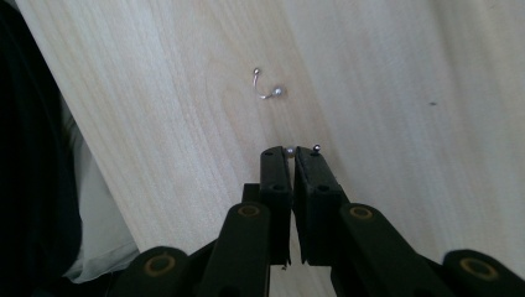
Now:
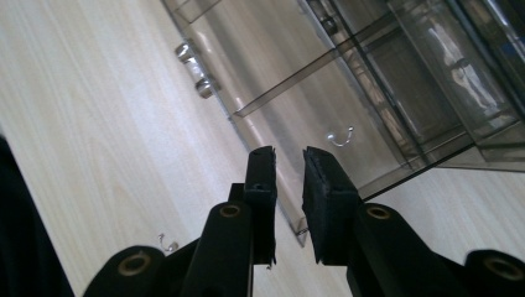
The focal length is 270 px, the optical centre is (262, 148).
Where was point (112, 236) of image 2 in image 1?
[164, 68]
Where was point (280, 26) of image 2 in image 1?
out of view
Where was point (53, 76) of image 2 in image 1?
out of view
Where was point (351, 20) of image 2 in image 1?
out of view
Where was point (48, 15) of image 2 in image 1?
out of view
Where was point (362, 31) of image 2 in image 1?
out of view
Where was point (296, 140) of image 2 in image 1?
out of view
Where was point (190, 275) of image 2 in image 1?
on the gripper
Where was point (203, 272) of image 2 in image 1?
on the gripper
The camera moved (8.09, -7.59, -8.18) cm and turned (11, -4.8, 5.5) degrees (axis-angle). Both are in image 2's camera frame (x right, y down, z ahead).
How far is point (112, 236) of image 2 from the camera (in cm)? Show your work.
Same point in image 1: (164, 68)
Lens distortion: small
Without the rotation = (164, 68) rotated by (-11, 4.8, -5.5) degrees = (187, 131)
Parallax in y = 131 - 236 = -105 px
Pixels from centre = 131 - 148 = -17 px
Depth = (focal length * move down - pixels from centre * move ahead) / parallax = (270 * (-7.59) - (-17) * (-8.18)) / (-105) = (-2049.3 - 139.06) / (-105) = -2188.36 / (-105) = 20.8 cm
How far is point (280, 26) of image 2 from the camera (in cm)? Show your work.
Same point in image 1: out of view, so can't triangulate
Depth ≈ 19.4 cm
